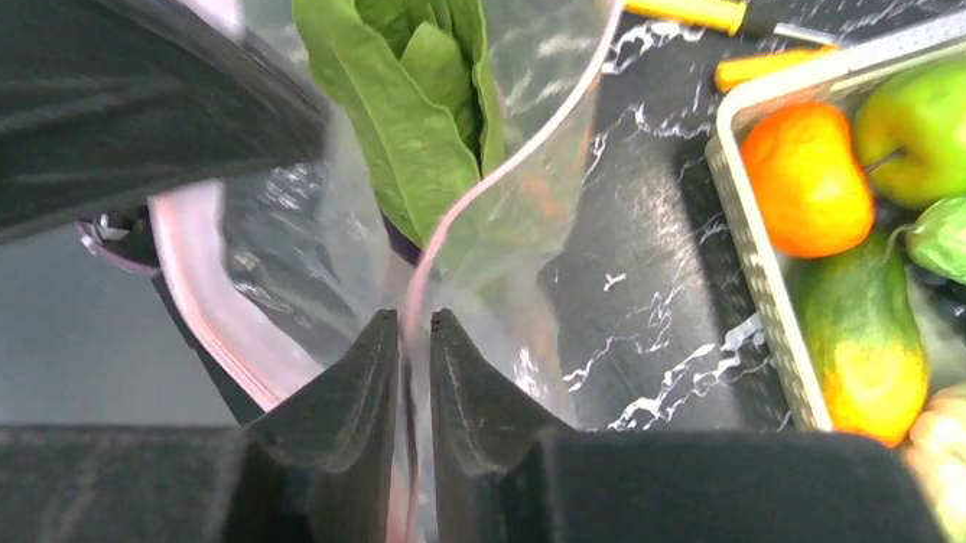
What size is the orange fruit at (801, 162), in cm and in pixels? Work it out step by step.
True size ≈ 7.8 cm
Endpoints: (784, 107), (831, 252)
Size in the image = √((831 - 784)² + (252 - 107)²) = 152 px
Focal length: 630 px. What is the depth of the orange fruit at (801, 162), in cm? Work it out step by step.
Distance from the camera = focal length · true size / size in the image = 630 · 7.8 / 152 = 32.3 cm
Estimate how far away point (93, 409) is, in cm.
49.7
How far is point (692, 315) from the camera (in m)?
0.39
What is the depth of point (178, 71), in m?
0.12
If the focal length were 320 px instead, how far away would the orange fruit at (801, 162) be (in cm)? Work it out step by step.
Distance from the camera = focal length · true size / size in the image = 320 · 7.8 / 152 = 16.4 cm
